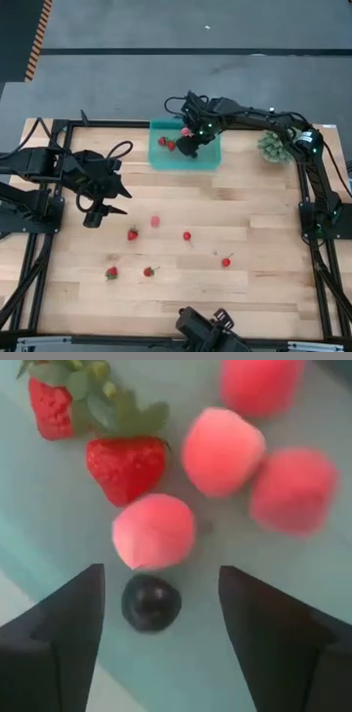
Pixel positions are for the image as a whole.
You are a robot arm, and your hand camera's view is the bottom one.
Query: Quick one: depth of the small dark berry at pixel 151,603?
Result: 5 in
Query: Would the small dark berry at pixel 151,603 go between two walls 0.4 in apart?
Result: no
